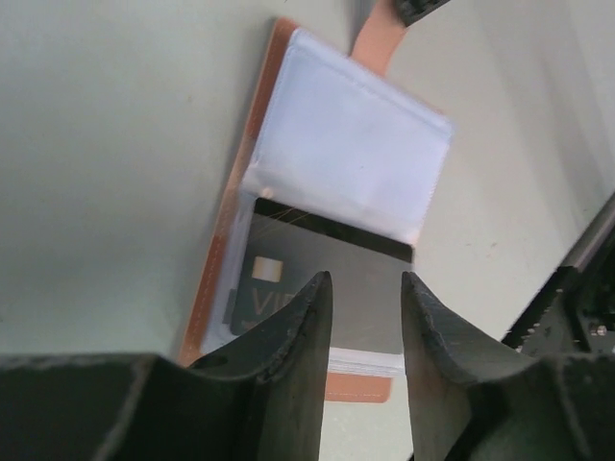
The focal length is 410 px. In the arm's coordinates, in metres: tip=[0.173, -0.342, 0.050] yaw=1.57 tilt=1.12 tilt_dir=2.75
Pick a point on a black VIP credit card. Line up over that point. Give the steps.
Black VIP credit card: at (301, 244)
Spot straight below the gripper: (305, 280)
Offset right in the image ≈ -0.010 m
Offset up in the image ≈ 0.015 m
Image right, in the arm's axes = (cos(yaw), sin(yaw)) = (cos(1.57), sin(1.57)) = (0.001, 1.000)
Image up, in the arm's axes = (-sin(yaw), cos(yaw)) = (-1.000, 0.001)
Move = offset right × image right + offset up × image up = -0.010 × (0.001, 1.000) + 0.015 × (-1.000, 0.001) = (-0.015, -0.010) m
New position = tip + move = (0.173, -0.342) + (-0.015, -0.010) = (0.158, -0.352) m
Distance to move = √((-0.015)² + (-0.010)²) = 0.018 m
Lined up to begin with (within 0.02 m)? 0.018 < 0.02, so yes
